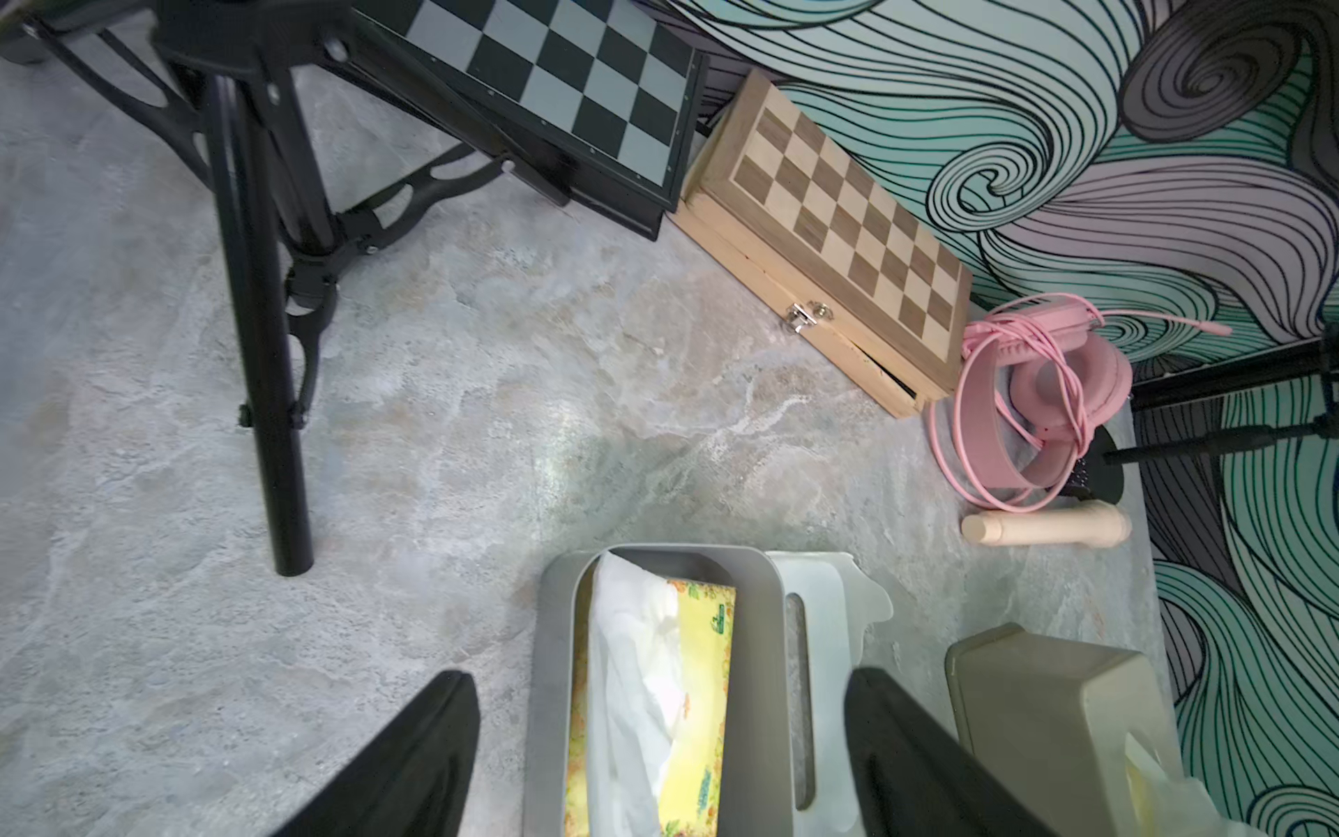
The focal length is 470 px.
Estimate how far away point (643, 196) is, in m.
0.339
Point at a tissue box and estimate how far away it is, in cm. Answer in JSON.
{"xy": [690, 794], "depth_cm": 25.0}
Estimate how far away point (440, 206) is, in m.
0.312
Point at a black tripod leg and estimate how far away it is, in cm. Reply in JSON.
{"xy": [234, 134], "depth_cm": 14.7}
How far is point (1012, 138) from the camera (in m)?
0.425
